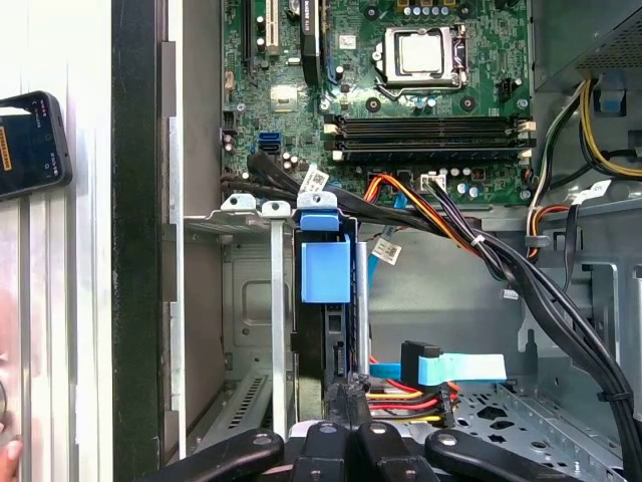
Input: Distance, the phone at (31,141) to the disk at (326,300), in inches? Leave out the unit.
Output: 11.9
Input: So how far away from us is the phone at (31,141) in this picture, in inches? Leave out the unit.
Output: 12.6
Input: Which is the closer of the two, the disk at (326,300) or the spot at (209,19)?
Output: disk at (326,300)
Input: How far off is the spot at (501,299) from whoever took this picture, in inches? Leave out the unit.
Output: 12.9
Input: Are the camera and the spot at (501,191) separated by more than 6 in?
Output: Yes
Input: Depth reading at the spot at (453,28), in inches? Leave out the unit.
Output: 12.4
